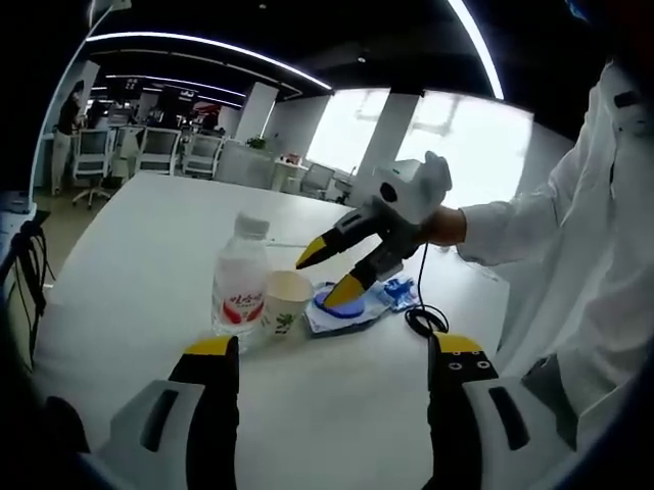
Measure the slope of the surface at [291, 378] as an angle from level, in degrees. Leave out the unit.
0
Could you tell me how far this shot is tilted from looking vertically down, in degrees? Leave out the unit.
69
